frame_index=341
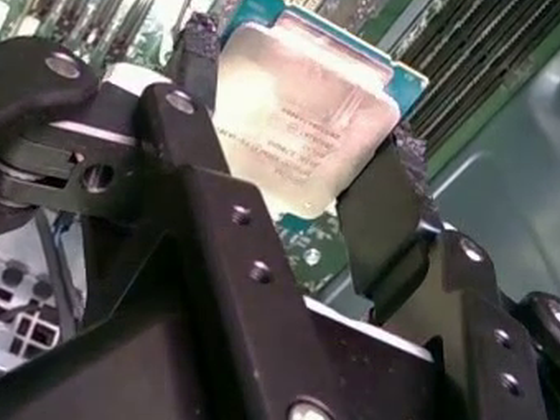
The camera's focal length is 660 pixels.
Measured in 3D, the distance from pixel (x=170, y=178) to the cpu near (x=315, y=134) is 6.3 cm.
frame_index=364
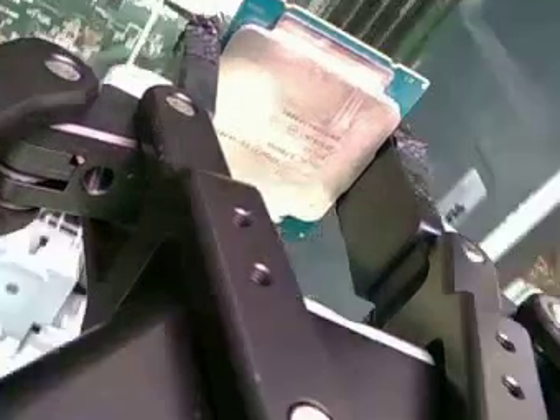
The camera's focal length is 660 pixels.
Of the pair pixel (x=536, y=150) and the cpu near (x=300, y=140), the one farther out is pixel (x=536, y=150).
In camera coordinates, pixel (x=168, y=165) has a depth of 9.2 cm.
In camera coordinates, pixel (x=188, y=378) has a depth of 6.9 cm.
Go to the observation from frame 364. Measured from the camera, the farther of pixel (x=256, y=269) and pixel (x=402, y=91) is pixel (x=402, y=91).
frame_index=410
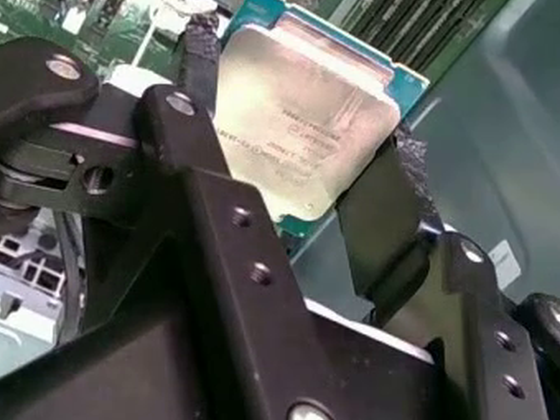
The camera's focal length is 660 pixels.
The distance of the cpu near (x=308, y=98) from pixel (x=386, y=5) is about 14.1 cm.
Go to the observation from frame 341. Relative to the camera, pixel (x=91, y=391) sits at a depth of 6.2 cm.
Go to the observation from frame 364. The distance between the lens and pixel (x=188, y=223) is 8.3 cm.
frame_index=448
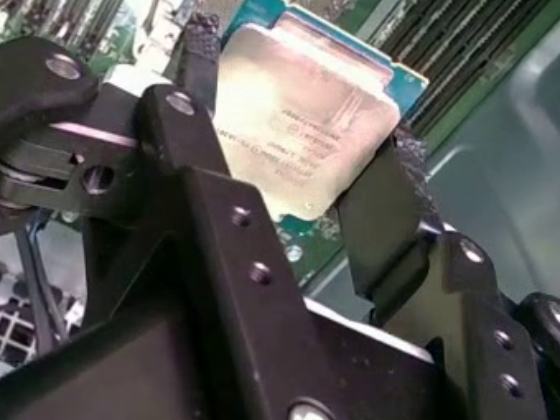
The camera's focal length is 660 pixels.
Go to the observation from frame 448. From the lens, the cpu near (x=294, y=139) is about 14.8 cm away.
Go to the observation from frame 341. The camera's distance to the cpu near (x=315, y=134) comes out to 14.8 cm.
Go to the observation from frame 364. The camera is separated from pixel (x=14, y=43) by 9.9 cm.
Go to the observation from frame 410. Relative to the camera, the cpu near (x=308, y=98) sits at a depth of 14.2 cm.
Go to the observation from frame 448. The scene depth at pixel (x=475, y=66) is 24.1 cm.
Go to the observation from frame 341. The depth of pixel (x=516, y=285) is 21.4 cm.
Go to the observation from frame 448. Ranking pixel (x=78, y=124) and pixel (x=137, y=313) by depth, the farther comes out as pixel (x=78, y=124).
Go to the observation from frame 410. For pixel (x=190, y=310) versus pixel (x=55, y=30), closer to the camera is pixel (x=190, y=310).
